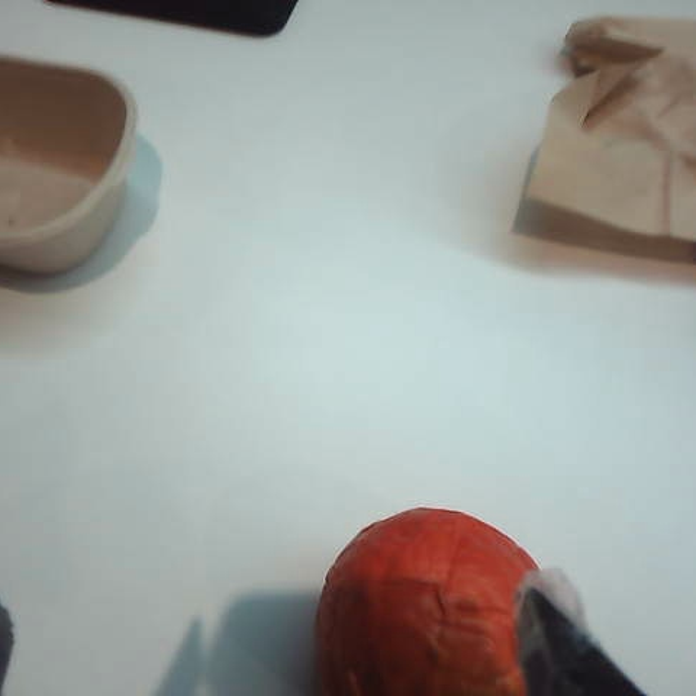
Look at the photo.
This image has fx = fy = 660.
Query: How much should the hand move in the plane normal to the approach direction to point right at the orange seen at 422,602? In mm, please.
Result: 33 right and 72 down
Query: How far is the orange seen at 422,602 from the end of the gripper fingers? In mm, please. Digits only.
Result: 97
